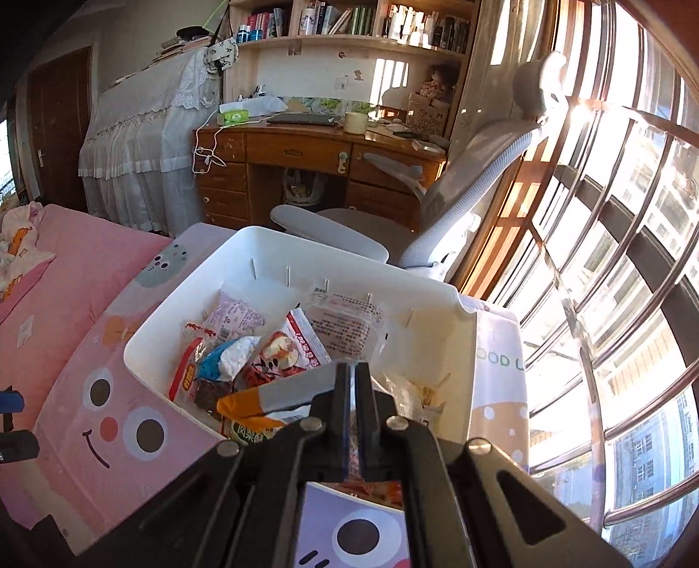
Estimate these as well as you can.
3D dist point <316, 209> to point <237, 199> - 47 cm
distance camera to point <457, 300> - 31 cm
point <423, 76> or point <345, 283> nearer camera - point <345, 283>
far object point <552, 203> vs point <237, 199> - point <237, 199>
distance camera to point <366, 301> - 36 cm
